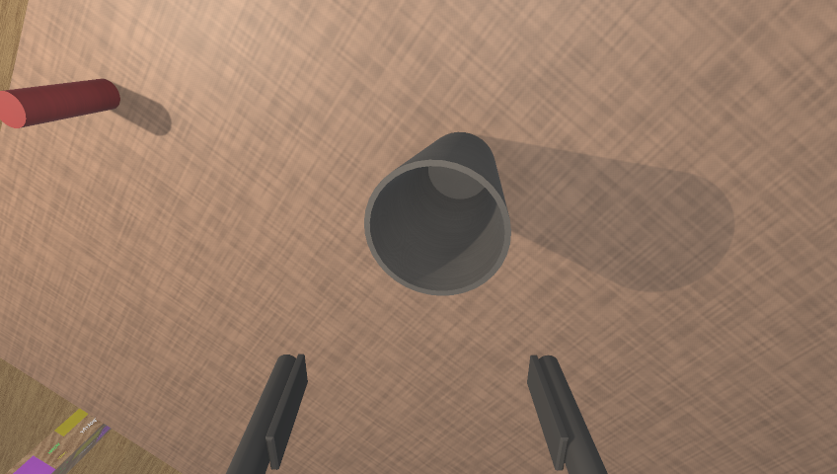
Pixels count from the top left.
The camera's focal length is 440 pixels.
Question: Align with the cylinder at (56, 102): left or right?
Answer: left

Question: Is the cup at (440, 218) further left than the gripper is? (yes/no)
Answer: No

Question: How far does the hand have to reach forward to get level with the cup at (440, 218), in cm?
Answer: 17.2

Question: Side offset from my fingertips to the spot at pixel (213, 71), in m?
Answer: left: 0.148

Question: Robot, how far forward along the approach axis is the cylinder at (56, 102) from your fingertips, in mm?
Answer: 203

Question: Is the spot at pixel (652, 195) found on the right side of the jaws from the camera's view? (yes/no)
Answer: Yes

